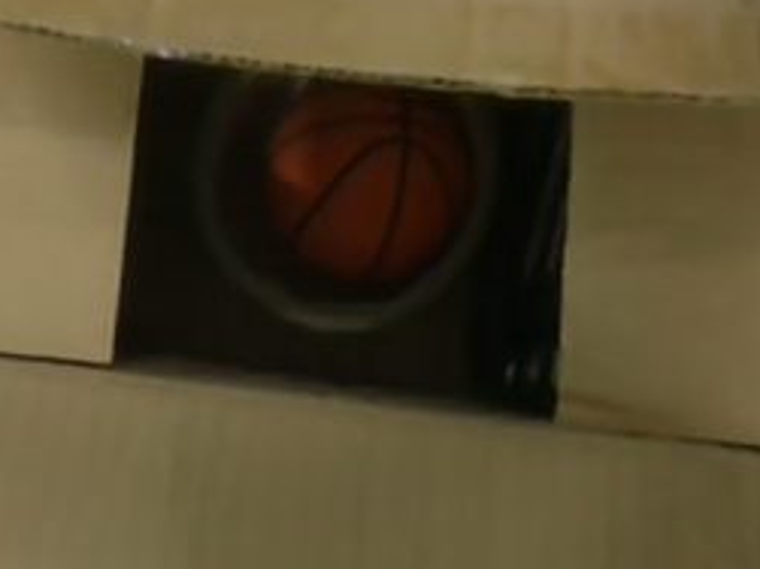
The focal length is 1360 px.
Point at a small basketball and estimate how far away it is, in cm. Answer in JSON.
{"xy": [367, 174], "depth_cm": 37.0}
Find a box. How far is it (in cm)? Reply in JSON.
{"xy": [52, 479], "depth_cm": 28.5}
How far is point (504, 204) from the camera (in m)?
0.381
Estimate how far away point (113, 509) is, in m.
0.285
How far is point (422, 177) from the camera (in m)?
0.371
